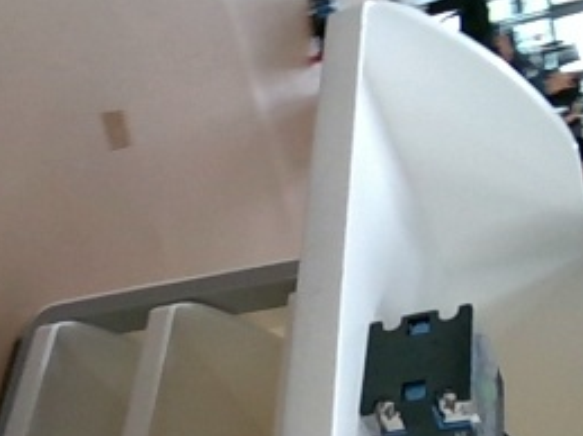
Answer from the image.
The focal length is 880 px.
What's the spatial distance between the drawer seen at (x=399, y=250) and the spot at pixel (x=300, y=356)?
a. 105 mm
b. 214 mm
a. 105 mm
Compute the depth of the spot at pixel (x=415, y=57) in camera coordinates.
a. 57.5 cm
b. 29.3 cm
b. 29.3 cm
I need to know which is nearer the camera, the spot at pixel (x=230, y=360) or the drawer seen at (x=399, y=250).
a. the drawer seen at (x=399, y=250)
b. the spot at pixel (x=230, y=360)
a. the drawer seen at (x=399, y=250)
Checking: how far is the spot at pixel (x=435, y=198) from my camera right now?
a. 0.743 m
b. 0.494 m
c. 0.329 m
c. 0.329 m
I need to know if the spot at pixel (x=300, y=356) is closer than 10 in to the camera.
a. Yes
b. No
a. Yes
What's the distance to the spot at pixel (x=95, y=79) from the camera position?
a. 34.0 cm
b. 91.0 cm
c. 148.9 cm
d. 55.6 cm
d. 55.6 cm
